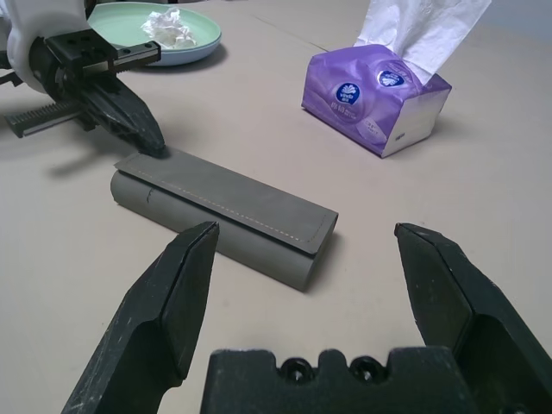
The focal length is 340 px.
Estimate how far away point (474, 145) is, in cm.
38.4
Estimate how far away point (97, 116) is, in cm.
24.8
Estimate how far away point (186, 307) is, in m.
0.092
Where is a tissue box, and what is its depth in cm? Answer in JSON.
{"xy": [363, 90], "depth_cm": 32.7}
